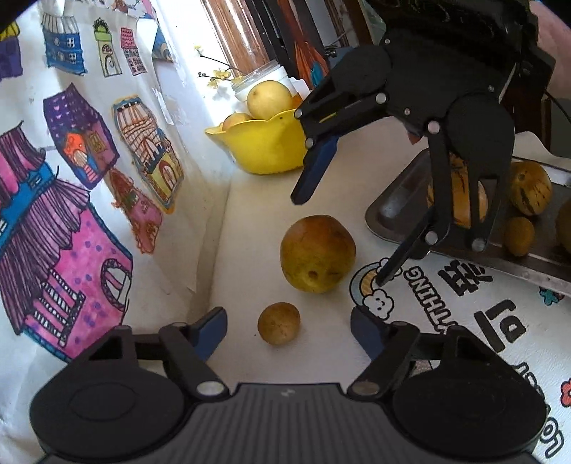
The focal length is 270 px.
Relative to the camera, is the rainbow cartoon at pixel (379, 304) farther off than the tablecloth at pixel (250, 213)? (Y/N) N
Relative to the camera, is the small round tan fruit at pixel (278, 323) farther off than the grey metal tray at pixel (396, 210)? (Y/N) N
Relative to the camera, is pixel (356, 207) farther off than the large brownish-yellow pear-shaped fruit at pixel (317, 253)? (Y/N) Y
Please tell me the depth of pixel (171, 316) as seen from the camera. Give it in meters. Close to 0.145 meters.
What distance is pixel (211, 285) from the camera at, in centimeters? Somewhere near 23.6 centimeters.
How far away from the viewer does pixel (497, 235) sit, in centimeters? That's 16.5 centimeters.
